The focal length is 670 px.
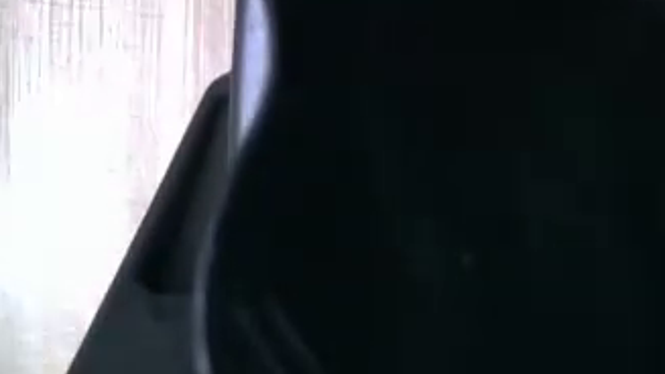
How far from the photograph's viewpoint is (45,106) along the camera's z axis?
0.270m

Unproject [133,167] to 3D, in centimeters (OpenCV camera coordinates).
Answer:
(-9.1, -0.9, 30.1)

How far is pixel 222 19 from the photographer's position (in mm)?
328

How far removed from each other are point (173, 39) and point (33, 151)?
8.4cm

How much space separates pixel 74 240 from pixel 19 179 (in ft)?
0.118

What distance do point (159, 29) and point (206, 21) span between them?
0.087ft

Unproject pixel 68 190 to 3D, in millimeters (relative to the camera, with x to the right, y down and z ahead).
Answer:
(-113, 1, 280)

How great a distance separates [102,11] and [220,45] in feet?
0.213

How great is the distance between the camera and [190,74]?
31.8 cm

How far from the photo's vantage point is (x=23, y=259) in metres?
0.270

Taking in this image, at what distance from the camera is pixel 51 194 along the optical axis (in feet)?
0.903

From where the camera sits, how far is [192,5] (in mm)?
315

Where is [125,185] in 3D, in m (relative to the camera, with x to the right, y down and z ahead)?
(-0.094, -0.001, 0.299)

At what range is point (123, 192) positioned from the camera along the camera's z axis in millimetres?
298

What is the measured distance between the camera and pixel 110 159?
0.293 m

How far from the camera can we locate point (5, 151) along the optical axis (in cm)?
26.0

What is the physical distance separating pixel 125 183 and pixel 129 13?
0.255 feet
